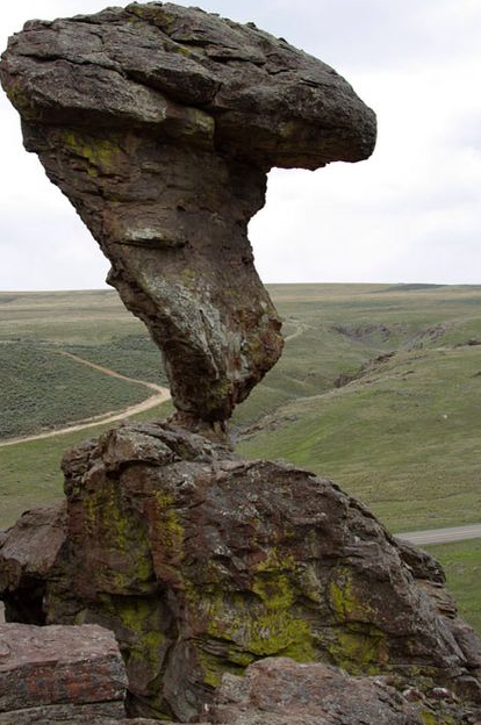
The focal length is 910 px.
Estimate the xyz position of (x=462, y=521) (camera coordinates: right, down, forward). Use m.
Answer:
(12.15, 8.66, 49.73)

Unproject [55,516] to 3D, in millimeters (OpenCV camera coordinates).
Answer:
(-5635, 4681, 27630)

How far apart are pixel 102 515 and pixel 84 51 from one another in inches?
494

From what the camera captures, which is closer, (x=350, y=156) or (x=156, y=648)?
(x=156, y=648)

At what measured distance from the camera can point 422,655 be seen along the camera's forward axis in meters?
21.7

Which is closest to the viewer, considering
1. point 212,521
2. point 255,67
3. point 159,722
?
point 159,722

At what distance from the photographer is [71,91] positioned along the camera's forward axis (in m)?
24.2

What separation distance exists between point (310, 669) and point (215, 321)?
11.4 m

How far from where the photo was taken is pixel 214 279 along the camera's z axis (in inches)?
1065

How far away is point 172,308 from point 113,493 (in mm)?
5367

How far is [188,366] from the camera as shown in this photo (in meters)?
26.9

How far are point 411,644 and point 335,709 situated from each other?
553 centimetres

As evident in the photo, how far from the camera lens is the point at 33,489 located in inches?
2470

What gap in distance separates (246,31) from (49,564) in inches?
657

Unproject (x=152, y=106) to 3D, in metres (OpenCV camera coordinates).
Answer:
(-2.41, -7.05, 25.07)

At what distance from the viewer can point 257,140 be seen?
89.5 ft

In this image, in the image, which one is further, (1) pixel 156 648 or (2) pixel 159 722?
(1) pixel 156 648

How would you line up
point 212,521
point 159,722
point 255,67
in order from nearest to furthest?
point 159,722 → point 212,521 → point 255,67

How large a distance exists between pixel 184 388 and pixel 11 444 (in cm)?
4955

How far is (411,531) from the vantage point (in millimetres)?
47214

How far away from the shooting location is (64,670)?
15910 millimetres

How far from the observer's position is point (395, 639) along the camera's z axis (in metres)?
21.8
